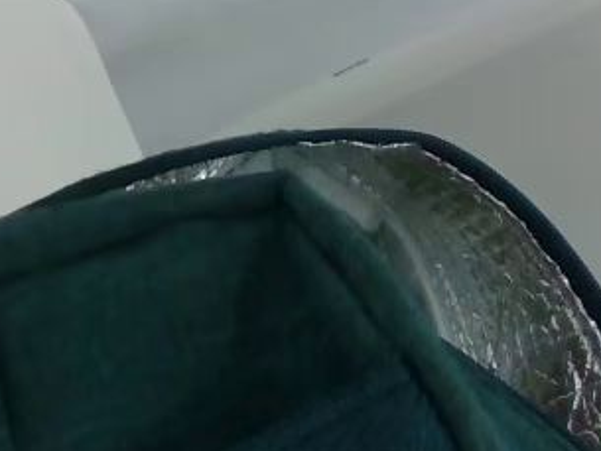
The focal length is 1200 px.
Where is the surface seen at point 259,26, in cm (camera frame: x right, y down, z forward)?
(-3.5, -17.0, 102.8)

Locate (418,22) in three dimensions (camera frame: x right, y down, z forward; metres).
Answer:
(0.119, -0.205, 1.223)

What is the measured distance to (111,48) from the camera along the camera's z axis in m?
0.929

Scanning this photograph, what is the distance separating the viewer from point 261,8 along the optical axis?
98.5 centimetres

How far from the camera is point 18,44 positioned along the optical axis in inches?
26.55

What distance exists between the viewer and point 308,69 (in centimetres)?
122.3

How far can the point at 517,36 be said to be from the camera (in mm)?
1461

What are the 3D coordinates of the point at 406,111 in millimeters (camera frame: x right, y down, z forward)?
(133, -143, 1514)

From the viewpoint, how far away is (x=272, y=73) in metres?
1.180

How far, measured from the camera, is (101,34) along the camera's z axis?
89.0 cm

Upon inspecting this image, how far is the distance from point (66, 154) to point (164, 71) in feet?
1.227

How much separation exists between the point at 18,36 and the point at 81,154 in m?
0.077

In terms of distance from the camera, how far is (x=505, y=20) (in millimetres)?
1365

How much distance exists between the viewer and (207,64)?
1.066 m
